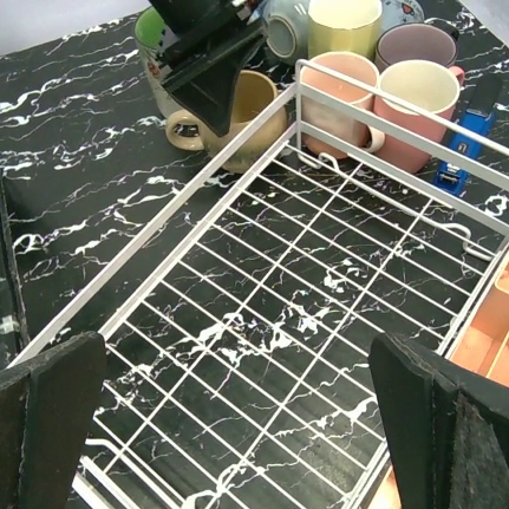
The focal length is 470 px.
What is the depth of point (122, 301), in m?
0.496
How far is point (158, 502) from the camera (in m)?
0.401
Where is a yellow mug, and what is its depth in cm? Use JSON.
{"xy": [340, 24], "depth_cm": 51.4}
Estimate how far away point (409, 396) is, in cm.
11.4
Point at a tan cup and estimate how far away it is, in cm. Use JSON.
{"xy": [256, 91], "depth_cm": 52.7}
